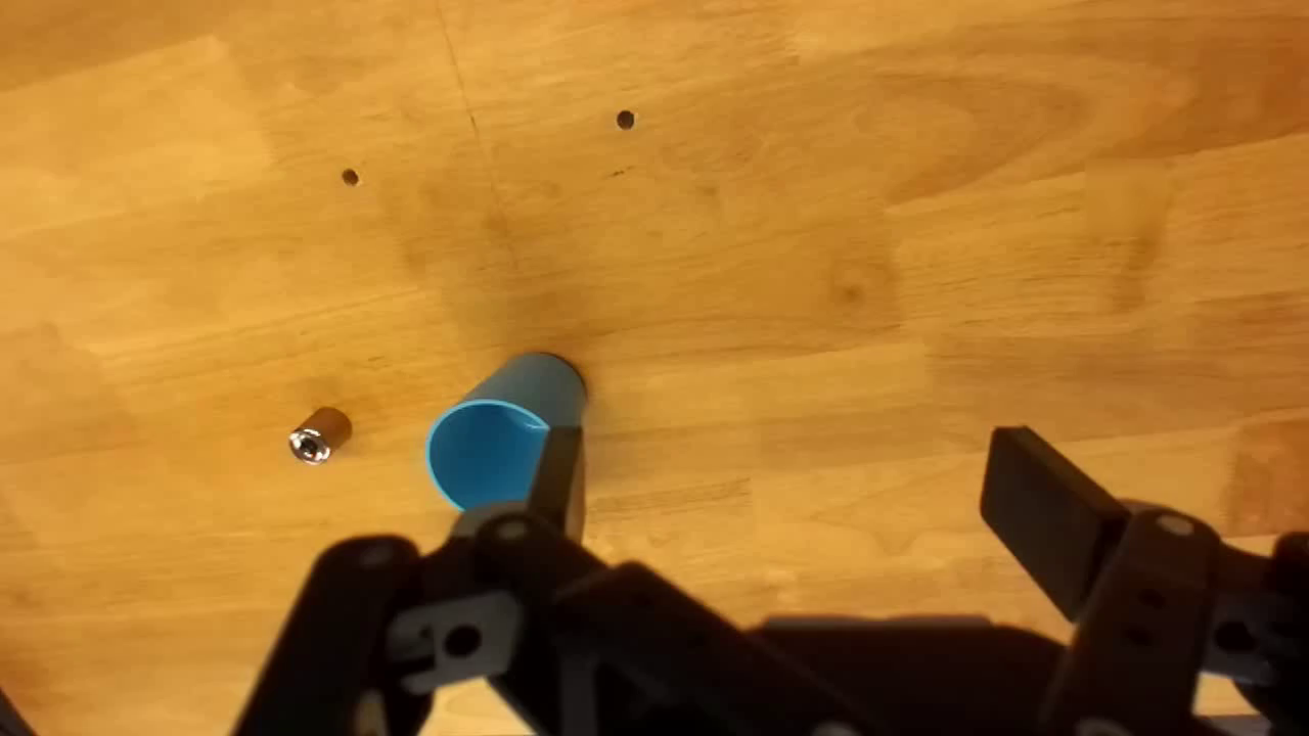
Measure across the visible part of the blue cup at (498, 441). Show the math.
Real size ~ 10.1 cm
Endpoints: (444, 496), (573, 368)
Size in pixels = sqrt((573 - 444)**2 + (496 - 368)**2) = 182 px
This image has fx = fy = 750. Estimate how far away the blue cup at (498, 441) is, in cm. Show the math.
Distance = focal length * real size / size in pixels = 750 * 10.1 / 182 = 41.6 cm
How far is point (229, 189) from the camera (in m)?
0.43
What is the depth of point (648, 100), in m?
0.38
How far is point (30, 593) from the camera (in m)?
0.61
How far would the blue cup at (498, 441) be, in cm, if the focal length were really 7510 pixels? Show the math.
Distance = focal length * real size / size in pixels = 7510 * 10.1 / 182 = 416.8 cm
